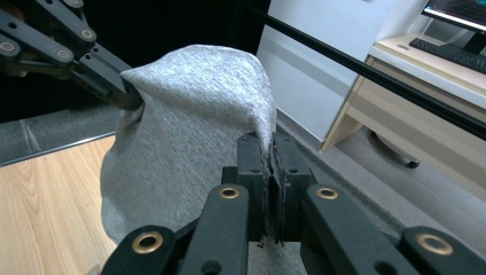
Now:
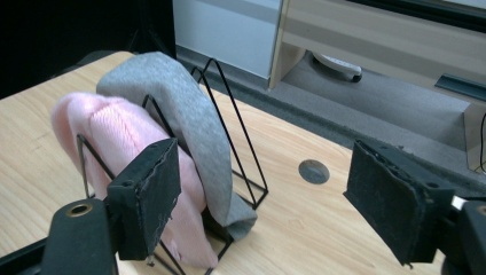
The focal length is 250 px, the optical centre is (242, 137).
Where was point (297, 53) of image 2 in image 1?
[357, 124]
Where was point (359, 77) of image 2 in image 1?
[416, 164]
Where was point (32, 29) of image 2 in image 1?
[143, 55]
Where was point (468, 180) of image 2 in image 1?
out of view
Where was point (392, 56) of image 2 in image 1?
[457, 161]
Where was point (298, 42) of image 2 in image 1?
[361, 119]
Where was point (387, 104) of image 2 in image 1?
[441, 202]
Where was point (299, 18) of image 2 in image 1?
[368, 99]
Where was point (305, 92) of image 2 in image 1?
[356, 164]
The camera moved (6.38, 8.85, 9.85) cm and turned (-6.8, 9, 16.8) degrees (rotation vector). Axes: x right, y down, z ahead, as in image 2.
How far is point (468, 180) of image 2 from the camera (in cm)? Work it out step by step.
Match in image 1: out of view, so can't triangulate
Estimated depth: about 118.7 cm
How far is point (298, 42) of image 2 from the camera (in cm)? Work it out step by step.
Match in image 1: (361, 119)
Lens distortion: small
With the camera's turn undone = (361, 119) rotated by (6.8, -9, -16.8) degrees = (304, 64)
Parallax in y = 64 - 42 = 22 px
Pixels from centre = 64 - 137 = -73 px
Depth = (focal length * move down - pixels from centre * move ahead) / parallax = (250 * 8.85 - (-73) * 9.85) / 22 = (2212.5 - (-719.05)) / 22 = 2931.55 / 22 = 133.3 cm
